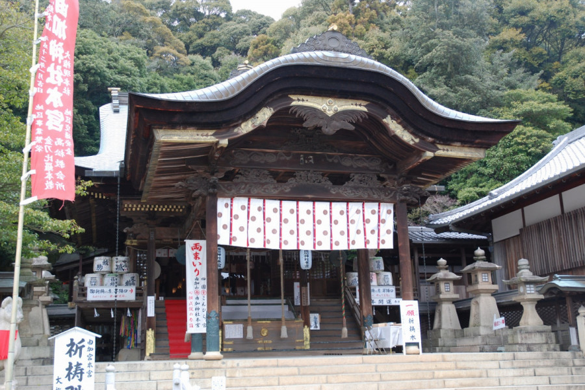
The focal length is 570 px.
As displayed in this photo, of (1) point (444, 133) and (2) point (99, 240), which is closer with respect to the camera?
(1) point (444, 133)

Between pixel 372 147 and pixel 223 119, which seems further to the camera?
pixel 372 147

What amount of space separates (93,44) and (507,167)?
946 inches

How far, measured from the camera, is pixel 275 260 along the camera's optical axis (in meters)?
18.0

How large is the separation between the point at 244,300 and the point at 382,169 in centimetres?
627

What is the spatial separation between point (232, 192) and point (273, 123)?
1.66m

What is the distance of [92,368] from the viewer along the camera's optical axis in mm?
7273

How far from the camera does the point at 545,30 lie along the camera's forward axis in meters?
37.4

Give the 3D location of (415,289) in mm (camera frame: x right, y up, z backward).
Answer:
(4182, -3211, -19359)

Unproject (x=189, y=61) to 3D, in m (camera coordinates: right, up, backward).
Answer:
(-8.03, 10.41, -44.44)

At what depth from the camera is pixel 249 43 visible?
2073 inches

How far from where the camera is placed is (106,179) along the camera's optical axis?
42.3 feet

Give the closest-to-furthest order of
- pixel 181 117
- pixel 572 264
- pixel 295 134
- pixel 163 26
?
pixel 181 117 → pixel 295 134 → pixel 572 264 → pixel 163 26

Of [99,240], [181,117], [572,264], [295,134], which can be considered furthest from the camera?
[99,240]

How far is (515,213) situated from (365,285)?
20.0 feet

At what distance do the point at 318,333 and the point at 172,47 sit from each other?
121ft

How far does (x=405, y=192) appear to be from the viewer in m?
12.2

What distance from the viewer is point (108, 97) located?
1321 inches

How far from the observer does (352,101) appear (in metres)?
10.9

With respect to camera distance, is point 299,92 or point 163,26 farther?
point 163,26

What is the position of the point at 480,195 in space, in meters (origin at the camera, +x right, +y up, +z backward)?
(8.51, -0.04, -25.80)

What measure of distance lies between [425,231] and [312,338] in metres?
7.58

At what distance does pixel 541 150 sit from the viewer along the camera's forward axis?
83.3 ft
